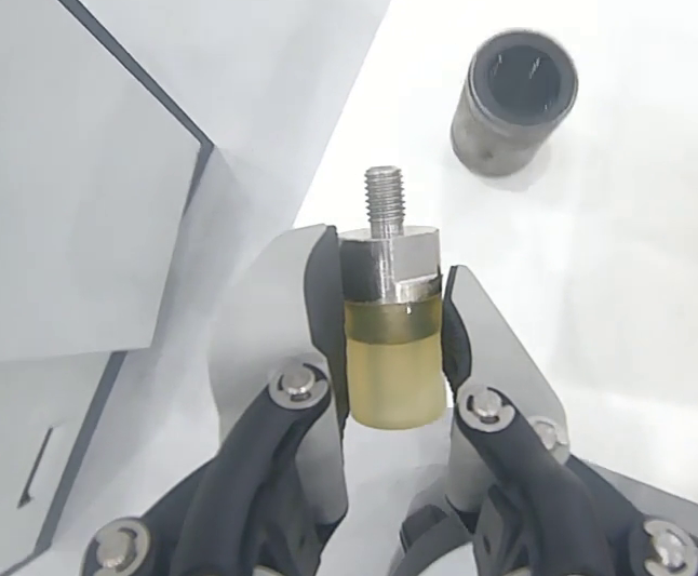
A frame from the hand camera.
- I want the depth gap: how far behind point 575,34 is point 166,476?
(1) 61 centimeters
(2) 116 centimeters
- 1
- I want the depth gap: how far behind the fitting seen at 390,353 is the dark grey cylinder seen at 517,108?
(1) 22 centimeters
(2) 2 centimeters
(3) 11 centimeters
(4) 5 centimeters
- 3
- I want the depth gap: how far behind point 358,276 is point 534,233?
(1) 8 centimeters
(2) 17 centimeters
- 2
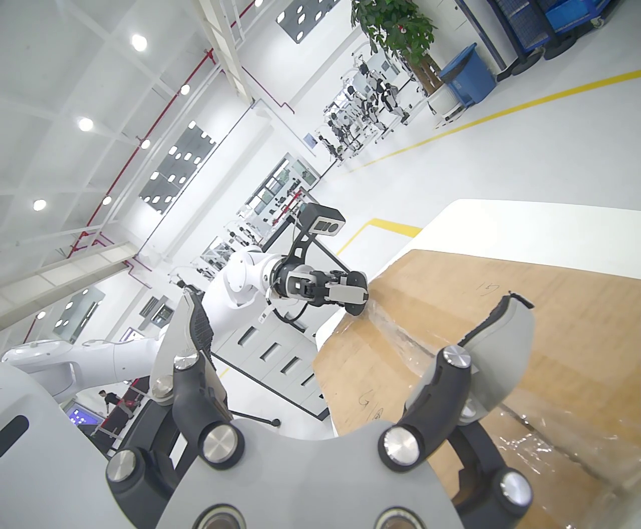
- I want the depth gap: how far behind point 543,461 is the tape seen at 396,331?
(1) 32 centimeters
(2) 16 centimeters
- 2
- I want the depth gap: how far behind point 364,102 is point 264,126?
(1) 65 centimeters
(2) 139 centimeters
(3) 295 centimeters
(4) 31 centimeters
- 1
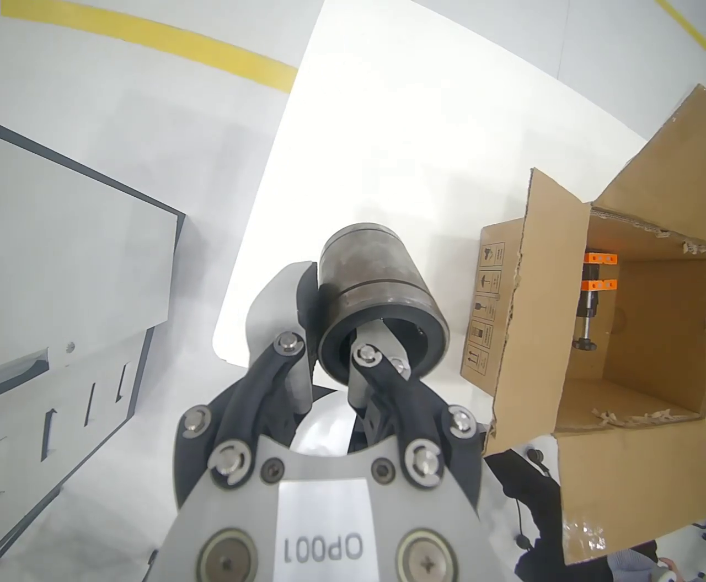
- I want the depth gap: how far behind the dark metal cylinder seen at 375,276 is point 275,244?
(1) 12 centimeters
(2) 25 centimeters
- 2
